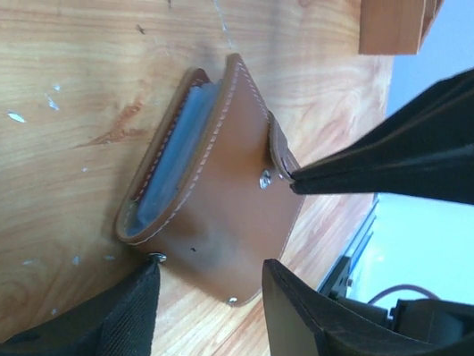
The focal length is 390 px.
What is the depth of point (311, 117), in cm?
27.7
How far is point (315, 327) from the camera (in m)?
0.082
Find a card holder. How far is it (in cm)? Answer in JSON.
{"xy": [220, 230], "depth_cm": 14.9}
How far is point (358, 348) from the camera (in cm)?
6.5
